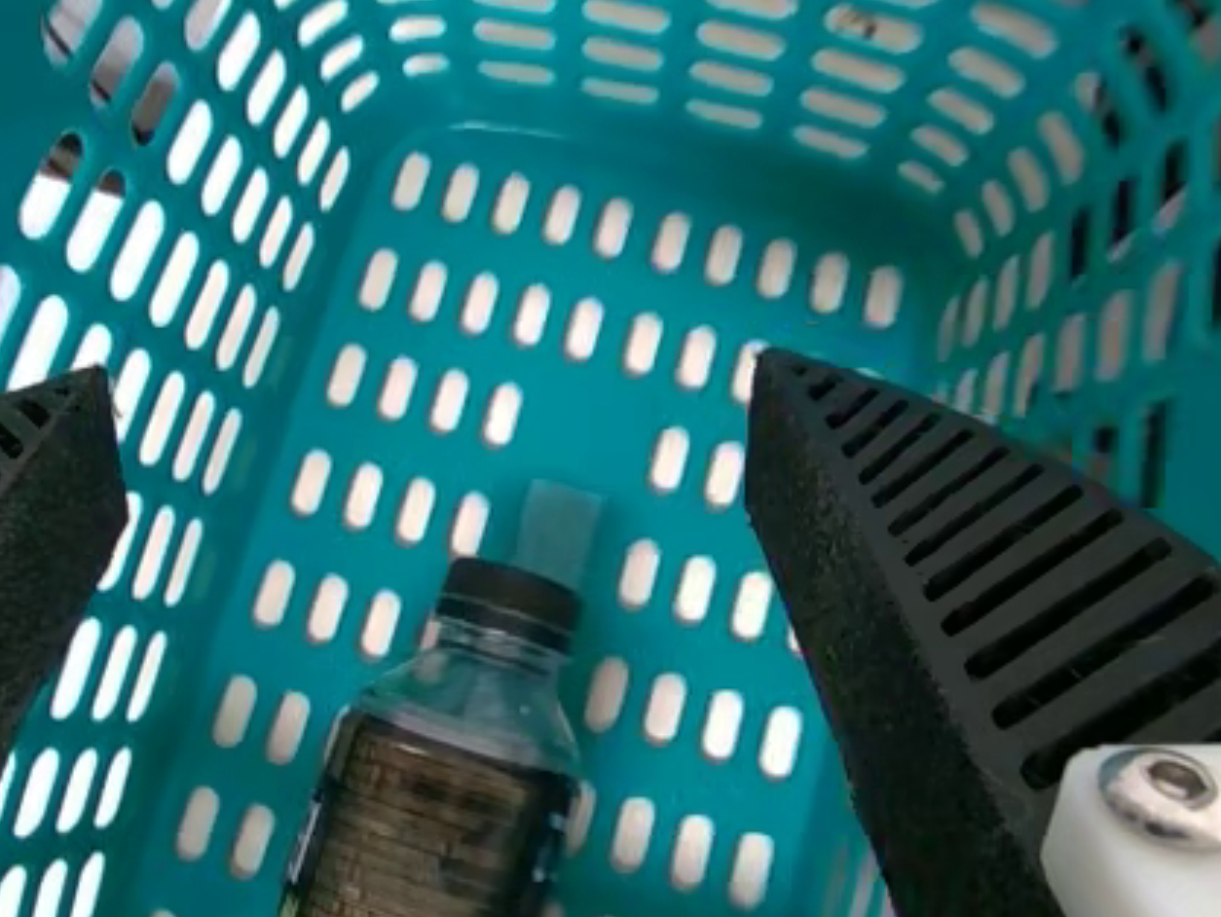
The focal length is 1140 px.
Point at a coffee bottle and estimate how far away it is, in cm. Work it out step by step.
Pixel: (416, 868)
Edges: (307, 818), (548, 889)
Span in pixels = sqrt((548 - 307)**2 + (889 - 818)**2) = 251 px
Physical span ~ 6.4 cm
Depth = focal length * physical span / span in pixels = 1140 * 6.4 / 251 = 29.1 cm
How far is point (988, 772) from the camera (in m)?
0.08
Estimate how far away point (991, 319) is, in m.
0.33
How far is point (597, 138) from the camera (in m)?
0.40
